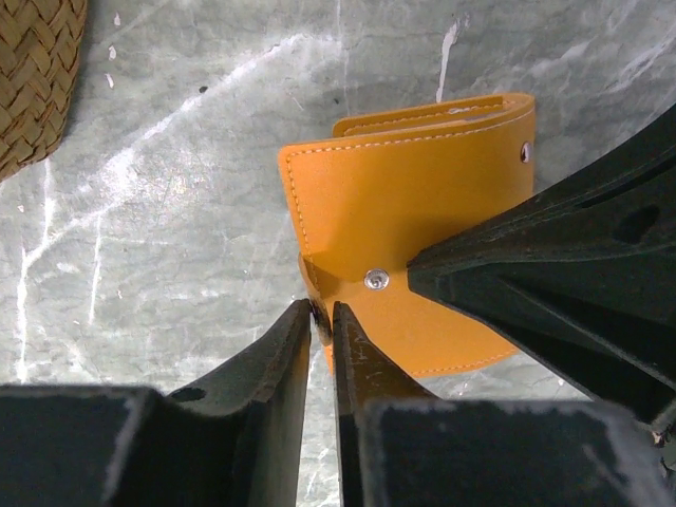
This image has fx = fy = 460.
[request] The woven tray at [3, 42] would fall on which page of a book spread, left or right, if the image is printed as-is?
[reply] left
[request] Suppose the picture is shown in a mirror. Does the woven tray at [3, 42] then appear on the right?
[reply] yes
